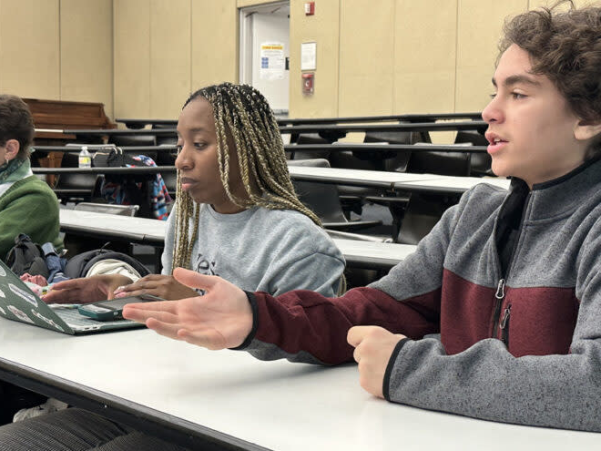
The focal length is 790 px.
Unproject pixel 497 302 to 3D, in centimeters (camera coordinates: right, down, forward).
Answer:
(27, 11, 109)

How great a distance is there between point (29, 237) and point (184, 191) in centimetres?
85

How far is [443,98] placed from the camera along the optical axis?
798cm

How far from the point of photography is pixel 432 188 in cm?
265

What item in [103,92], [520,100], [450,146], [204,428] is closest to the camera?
[204,428]

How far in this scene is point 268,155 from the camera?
1.71 m

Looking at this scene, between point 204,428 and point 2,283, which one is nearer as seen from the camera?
point 204,428

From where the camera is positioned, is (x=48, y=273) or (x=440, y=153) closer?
(x=48, y=273)

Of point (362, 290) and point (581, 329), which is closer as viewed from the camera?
point (581, 329)

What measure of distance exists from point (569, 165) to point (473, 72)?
275 inches

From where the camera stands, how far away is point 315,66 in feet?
30.2

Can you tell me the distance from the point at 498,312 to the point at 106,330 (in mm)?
647

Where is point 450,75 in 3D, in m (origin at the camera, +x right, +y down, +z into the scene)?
(1.51, -1.52, 7.92)

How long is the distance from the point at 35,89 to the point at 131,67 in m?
1.43

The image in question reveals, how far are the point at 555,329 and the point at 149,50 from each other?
434 inches

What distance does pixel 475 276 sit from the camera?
1.14m

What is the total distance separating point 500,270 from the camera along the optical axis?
110cm

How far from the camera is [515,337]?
1.04m

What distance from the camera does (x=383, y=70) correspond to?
8.51 meters

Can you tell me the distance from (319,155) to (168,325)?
4436mm

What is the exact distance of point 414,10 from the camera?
8213 millimetres

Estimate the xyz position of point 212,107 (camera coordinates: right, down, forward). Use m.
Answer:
(-0.19, -0.25, 1.68)

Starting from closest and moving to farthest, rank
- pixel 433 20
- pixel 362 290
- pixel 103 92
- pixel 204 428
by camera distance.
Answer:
pixel 204 428 < pixel 362 290 < pixel 433 20 < pixel 103 92
